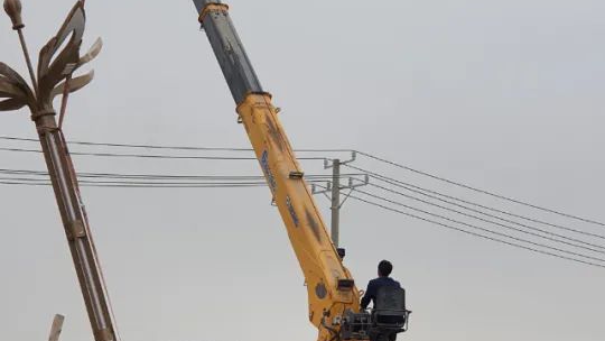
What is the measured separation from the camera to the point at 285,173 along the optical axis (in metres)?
21.2

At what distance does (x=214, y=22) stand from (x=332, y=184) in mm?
18612

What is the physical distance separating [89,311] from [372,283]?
7656mm

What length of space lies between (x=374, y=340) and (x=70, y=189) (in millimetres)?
9003

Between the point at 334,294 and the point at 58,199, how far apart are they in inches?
324

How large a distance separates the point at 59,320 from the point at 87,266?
8.70 m

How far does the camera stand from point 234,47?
2314 cm

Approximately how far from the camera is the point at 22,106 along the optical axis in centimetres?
2596

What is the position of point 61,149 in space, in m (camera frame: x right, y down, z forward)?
(-5.19, -0.44, 25.71)

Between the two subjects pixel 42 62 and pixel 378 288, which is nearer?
pixel 378 288

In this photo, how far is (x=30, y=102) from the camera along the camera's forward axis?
84.8 ft

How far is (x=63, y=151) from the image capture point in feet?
84.3

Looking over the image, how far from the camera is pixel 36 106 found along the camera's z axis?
25.9 meters

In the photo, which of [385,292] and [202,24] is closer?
[385,292]

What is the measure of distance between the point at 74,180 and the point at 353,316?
351 inches

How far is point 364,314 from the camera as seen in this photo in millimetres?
19016

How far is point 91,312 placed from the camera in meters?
24.4

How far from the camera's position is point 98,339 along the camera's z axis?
2417cm

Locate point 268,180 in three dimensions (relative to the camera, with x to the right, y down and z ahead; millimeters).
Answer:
(-616, 170, 21690)

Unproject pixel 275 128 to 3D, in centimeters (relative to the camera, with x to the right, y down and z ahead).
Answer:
(-50, -77, 2200)

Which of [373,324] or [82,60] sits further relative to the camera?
[82,60]
